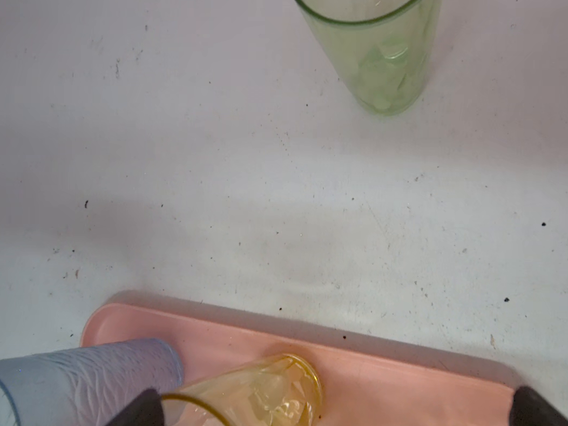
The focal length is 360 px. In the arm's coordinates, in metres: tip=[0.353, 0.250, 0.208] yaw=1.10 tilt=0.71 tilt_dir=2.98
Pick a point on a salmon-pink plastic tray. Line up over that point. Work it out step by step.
Salmon-pink plastic tray: pixel (407, 414)
Spot straight below the gripper: (391, 323)
Offset right in the picture ≈ 0.010 m
Offset up in the picture ≈ -0.059 m
Picture right, in the arm's axes = (cos(yaw), sin(yaw)) = (cos(1.10), sin(1.10)) = (0.454, 0.891)
Picture up, in the arm's axes = (-sin(yaw), cos(yaw)) = (-0.891, 0.454)
Move = offset right × picture right + offset up × picture up = 0.010 × (0.454, 0.891) + (-0.059) × (-0.891, 0.454) = (0.057, -0.018) m
Target = tip + move = (0.353, 0.250) + (0.057, -0.018) = (0.410, 0.232) m
Distance to move = √(0.057² + (-0.018)²) = 0.060 m
Lined up before the move (within 0.02 m)? 0.060 ≥ 0.02, so no
